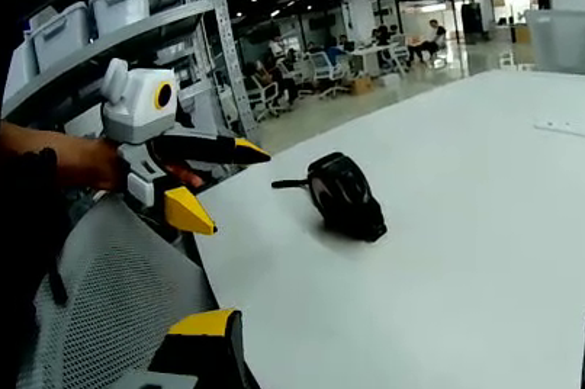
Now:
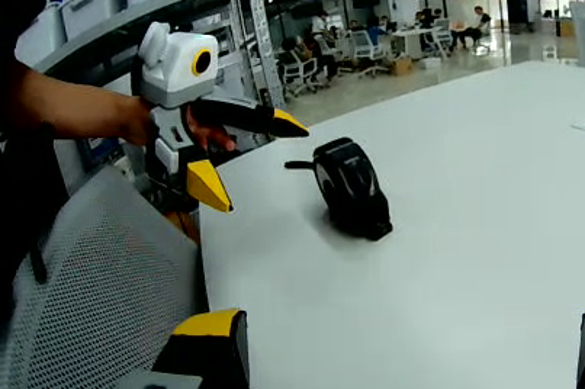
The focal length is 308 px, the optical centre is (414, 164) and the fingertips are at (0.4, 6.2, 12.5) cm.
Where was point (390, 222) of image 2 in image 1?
[384, 224]
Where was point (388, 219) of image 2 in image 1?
[382, 222]
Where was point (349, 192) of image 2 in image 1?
[347, 200]
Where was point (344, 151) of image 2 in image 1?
[338, 164]
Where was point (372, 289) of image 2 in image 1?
[370, 293]
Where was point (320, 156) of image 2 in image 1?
[315, 170]
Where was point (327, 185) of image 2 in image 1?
[323, 196]
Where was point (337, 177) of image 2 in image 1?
[335, 188]
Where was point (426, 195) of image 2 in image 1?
[412, 199]
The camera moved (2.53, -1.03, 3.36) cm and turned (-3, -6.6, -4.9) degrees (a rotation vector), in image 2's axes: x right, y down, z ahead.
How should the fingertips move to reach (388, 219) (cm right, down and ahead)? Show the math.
Same point in image 1: (382, 222)
Lens distortion: small
Corrected for the turn = (382, 222) rotated by (3, 6.6, 4.9) degrees = (414, 204)
Parallax in x = 414 - 388 = 26 px
Pixels from centre = 414 - 414 = 0 px
Depth = (focal length * move right - pixels from centre * move ahead) / parallax = (308 * 2.53 - 0 * 3.36) / 26 = (779.24 - 0) / 26 = 779.24 / 26 = 30.0 cm
Right of the camera: about -2.6 cm
Down from the camera: about 5.5 cm
From the fingertips = (right, down, depth) - fingertips = (-2.6, 5.5, 30.0) - (0.4, 6.2, 12.5) = (-3.0, -0.7, 17.5) cm
Between the fingers? no
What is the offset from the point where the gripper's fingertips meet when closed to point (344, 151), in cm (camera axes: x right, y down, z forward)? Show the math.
Same point in image 1: (338, 164)
Lens distortion: small
Corrected for the turn = (338, 164) rotated by (3, 6.6, 4.9) degrees = (376, 143)
Parallax in x = 376 - 344 = 32 px
Pixels from centre = 376 - 414 = -38 px
Depth = (focal length * move right - pixels from centre * move ahead) / parallax = (308 * 2.53 - (-38) * 3.36) / 32 = (779.24 - (-127.68)) / 32 = 906.92 / 32 = 28.3 cm
Right of the camera = (x - centre x) * depth / focal length = (344 - 414) * 28.3 / 308 = -6.4 cm
Down from the camera = (y - centre y) * depth / focal length = (151 - 164) * 28.3 / 308 = -1.2 cm
From the fingertips = (right, down, depth) - fingertips = (-6.4, -1.2, 28.3) - (0.4, 6.2, 12.5) = (-6.8, -7.4, 15.8) cm
Between the fingers? no
